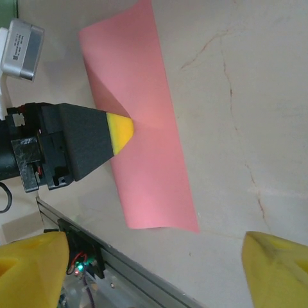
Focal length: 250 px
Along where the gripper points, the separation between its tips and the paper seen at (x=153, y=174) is 140mm.
